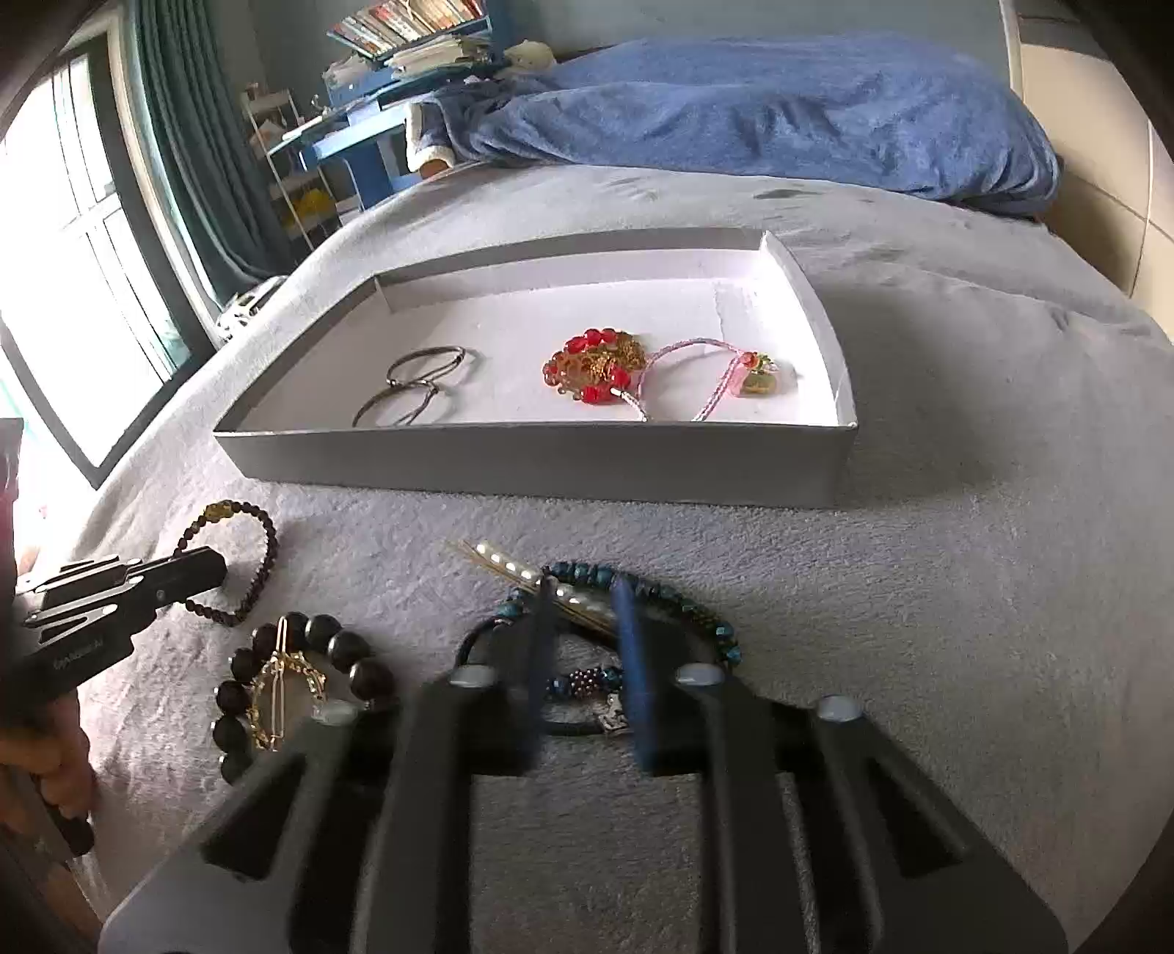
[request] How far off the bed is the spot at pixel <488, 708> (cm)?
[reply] It's 5 cm up.
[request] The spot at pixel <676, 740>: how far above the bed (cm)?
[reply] Its height is 5 cm.
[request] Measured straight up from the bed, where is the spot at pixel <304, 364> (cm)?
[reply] Its height is 2 cm.
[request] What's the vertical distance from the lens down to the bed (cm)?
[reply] The camera is at 12 cm.
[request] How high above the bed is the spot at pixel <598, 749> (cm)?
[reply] It's 0 cm up.
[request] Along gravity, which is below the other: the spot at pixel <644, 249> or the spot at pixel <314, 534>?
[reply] It's the spot at pixel <314, 534>.
